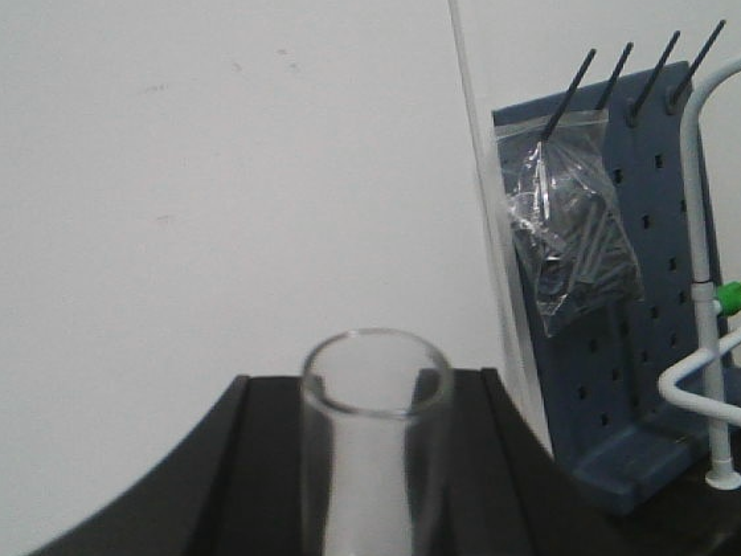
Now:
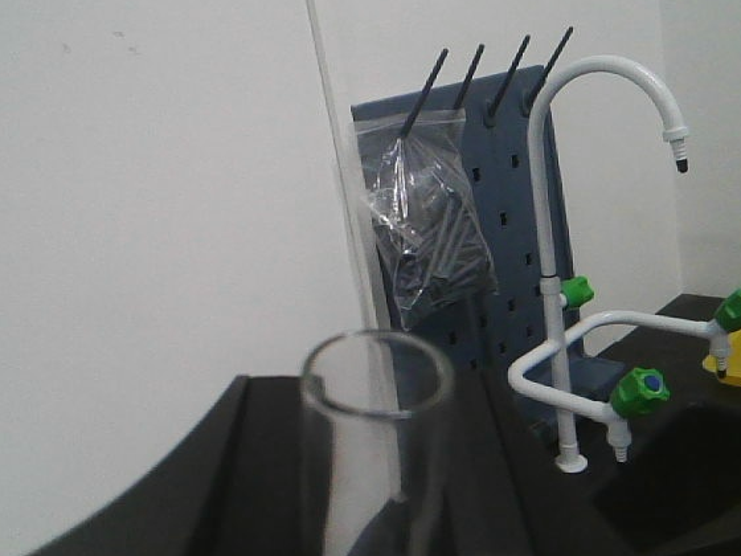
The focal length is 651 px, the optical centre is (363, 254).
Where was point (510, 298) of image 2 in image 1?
[653, 305]
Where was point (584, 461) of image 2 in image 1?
[738, 477]
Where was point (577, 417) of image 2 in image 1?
[734, 430]
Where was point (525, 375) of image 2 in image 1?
[678, 385]
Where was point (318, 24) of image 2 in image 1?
[461, 31]
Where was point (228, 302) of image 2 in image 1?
[375, 304]
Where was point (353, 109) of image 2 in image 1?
[495, 113]
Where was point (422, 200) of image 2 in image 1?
[564, 203]
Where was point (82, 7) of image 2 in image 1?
[250, 28]
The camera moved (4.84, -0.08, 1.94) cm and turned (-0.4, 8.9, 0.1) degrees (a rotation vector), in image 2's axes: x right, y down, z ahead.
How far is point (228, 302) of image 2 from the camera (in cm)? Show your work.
Same point in image 1: (375, 304)
Lens distortion: small
With the camera's turn undone = (375, 304) rotated by (0.4, -8.9, -0.1) degrees = (273, 300)
Disparity in x = 273 - 228 = 45 px
Pixels from centre = 273 - 363 = -90 px
Depth = (focal length * move right - pixels from centre * move ahead) / disparity = (651 * 4.84 - (-90) * 1.94) / 45 = (3150.84 - (-174.6)) / 45 = 3325.44 / 45 = 73.9 cm
